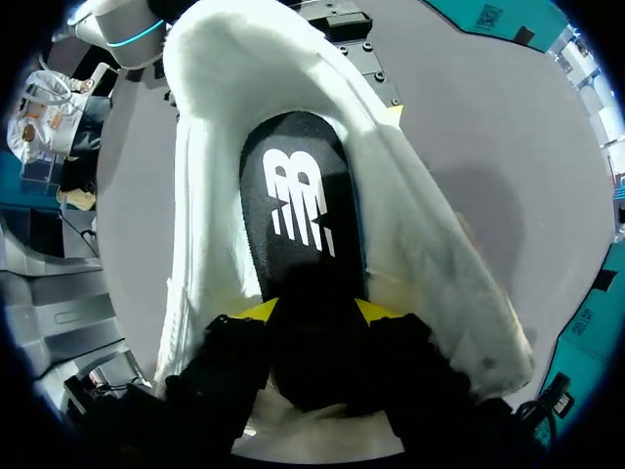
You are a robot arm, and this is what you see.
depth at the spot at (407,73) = 5.1 in
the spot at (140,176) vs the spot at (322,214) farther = The spot at (140,176)
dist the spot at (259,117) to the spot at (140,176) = 7.8 in
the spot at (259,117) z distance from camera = 3.7 in
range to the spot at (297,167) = 3.9 in
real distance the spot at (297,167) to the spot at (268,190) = 0.7 in
